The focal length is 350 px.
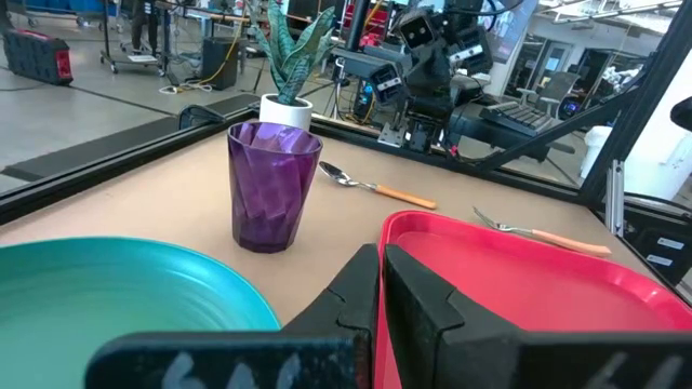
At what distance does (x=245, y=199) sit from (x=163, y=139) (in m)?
0.278

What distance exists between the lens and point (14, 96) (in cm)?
299.6

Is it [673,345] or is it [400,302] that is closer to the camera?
[673,345]

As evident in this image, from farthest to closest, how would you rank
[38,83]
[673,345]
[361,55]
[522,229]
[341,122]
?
[38,83]
[361,55]
[341,122]
[522,229]
[673,345]

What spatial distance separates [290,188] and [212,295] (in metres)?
0.120

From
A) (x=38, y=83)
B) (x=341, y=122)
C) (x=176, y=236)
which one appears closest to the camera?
(x=176, y=236)

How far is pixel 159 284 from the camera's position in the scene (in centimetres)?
28.1

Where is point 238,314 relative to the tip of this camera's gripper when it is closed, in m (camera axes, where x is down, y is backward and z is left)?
(0.071, -0.159, 0.095)

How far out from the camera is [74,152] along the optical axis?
7.823 ft

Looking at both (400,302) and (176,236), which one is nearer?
(400,302)

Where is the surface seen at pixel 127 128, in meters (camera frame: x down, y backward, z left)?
(-0.590, -2.927, 1.874)

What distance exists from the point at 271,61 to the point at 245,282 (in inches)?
18.93

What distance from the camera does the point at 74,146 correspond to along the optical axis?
2.463 metres

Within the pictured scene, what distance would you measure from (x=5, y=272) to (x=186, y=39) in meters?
5.720

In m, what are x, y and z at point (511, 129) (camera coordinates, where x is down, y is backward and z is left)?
(-0.184, -0.930, -0.434)

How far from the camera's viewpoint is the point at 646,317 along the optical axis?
41.1cm

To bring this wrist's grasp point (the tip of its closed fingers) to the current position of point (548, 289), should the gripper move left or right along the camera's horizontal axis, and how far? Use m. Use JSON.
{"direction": "right", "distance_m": 0.230}

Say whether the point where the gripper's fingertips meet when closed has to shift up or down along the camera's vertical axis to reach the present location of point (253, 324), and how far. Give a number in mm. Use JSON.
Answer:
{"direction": "down", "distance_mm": 75}

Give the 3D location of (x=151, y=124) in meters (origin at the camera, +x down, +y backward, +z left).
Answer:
(-0.649, -3.083, 1.750)

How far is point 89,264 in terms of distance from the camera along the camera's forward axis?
0.268 meters

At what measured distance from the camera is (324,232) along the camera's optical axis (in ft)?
1.416

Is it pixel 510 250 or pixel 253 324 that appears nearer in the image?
pixel 253 324

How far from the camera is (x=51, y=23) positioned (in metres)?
4.794

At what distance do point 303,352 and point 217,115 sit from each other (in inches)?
27.37

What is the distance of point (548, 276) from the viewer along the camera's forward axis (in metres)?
0.444

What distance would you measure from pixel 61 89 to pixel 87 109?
1.963ft

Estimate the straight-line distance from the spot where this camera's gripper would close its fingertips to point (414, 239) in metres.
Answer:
0.348
